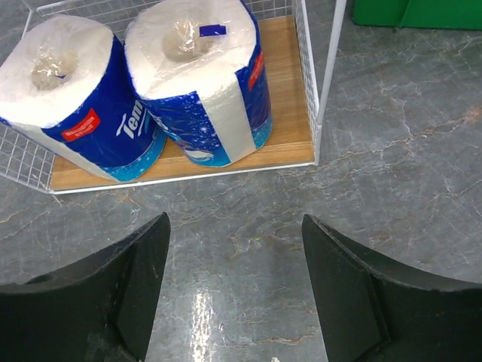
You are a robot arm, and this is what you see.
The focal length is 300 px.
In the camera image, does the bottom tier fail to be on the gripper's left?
Yes
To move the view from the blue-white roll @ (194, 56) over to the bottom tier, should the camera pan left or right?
Right
